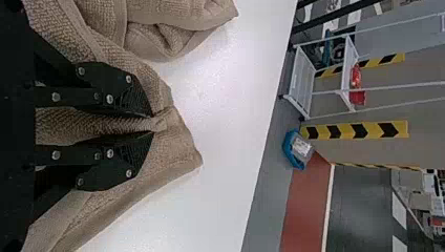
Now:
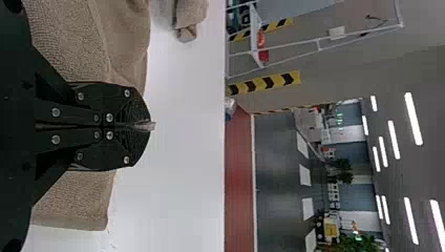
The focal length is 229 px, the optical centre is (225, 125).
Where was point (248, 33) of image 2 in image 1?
[339, 69]
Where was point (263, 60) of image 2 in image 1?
[356, 103]
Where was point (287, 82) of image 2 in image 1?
[386, 134]
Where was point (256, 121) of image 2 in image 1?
[337, 172]
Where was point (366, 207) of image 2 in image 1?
out of view
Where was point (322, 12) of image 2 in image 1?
out of view
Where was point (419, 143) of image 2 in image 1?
out of view
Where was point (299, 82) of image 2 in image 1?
[406, 136]
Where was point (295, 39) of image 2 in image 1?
[406, 80]
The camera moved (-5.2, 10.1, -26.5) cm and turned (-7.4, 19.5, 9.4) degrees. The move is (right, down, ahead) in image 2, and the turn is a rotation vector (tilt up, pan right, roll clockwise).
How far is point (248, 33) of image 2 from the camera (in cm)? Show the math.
In image 1: (339, 69)
Lens distortion: small
With the camera's turn undone = (339, 69) rotated by (7.4, -19.5, -9.4) degrees = (244, 32)
Disparity in x = 244 - 248 = -4 px, too small to triangulate
Depth by eye ≈ 250.8 cm
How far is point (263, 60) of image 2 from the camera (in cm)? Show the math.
In image 1: (356, 103)
Lens distortion: small
With the camera's turn undone = (356, 103) rotated by (7.4, -19.5, -9.4) degrees = (262, 64)
Disparity in y = 64 - 60 = 4 px, too small to triangulate
Depth by eye ≈ 214.6 cm
